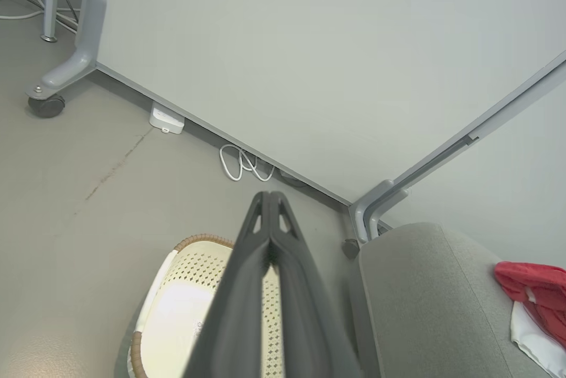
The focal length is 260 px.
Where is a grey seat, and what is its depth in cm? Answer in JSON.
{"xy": [431, 305], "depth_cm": 48.5}
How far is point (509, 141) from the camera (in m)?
0.74
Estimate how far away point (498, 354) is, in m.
0.38
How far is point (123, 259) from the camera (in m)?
0.48
